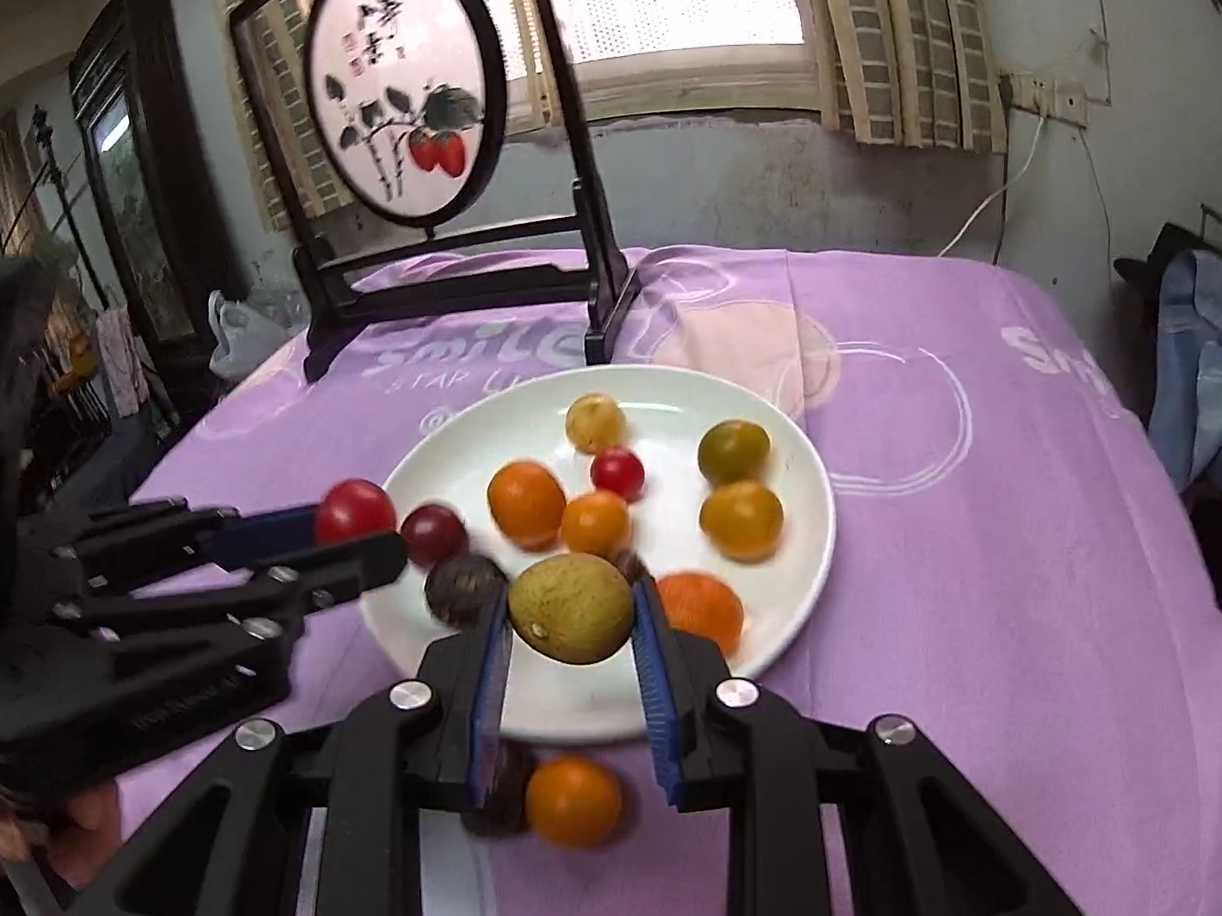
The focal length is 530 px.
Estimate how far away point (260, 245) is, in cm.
131.4
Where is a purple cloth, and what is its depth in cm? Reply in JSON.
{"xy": [1020, 591], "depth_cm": 18.7}
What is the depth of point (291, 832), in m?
0.055
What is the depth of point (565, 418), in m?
0.360
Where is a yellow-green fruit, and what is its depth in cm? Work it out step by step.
Pixel: (570, 607)
Edge pixels: (508, 608), (633, 608)
Apparent size = 633 − 508 = 125 px
Actual size ≈ 2.8 cm
Depth = focal length × actual size ÷ apparent size = 530 × 2.8 ÷ 125 = 11.9 cm
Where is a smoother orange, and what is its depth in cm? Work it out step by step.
Pixel: (527, 498)
Edge pixels: (504, 466), (552, 543)
Apparent size = √((552 − 504)² + (543 − 466)²) = 91 px
Actual size ≈ 4.7 cm
Depth = focal length × actual size ÷ apparent size = 530 × 4.7 ÷ 91 = 27.4 cm
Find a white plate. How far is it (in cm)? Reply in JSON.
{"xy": [561, 704], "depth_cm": 21.5}
